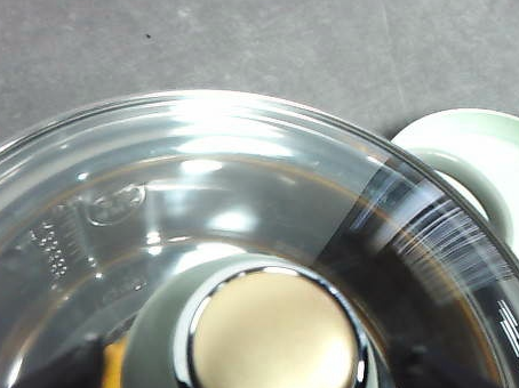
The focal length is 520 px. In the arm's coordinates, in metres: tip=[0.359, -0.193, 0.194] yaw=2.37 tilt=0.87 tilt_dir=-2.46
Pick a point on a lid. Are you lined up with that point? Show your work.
Lid: pixel (42, 250)
Where the gripper would land if lowered vertically: (248, 350)
Error right in the image ≈ -0.073 m
Error up in the image ≈ 0.056 m
Image right, in the arm's axes = (cos(yaw), sin(yaw)) = (cos(2.37), sin(2.37)) = (-0.717, 0.697)
Image up, in the arm's axes = (-sin(yaw), cos(yaw)) = (-0.697, -0.717)
Move = error right × image right + error up × image up = -0.073 × (-0.717, 0.697) + 0.056 × (-0.697, -0.717) = (0.013, -0.091) m
Target = tip + move = (0.359, -0.193) + (0.013, -0.091) = (0.372, -0.284) m
Length of the move = √(0.013² + (-0.091)²) = 0.092 m
Lined up (within 0.02 m)? 0.092 ≥ 0.02, so no
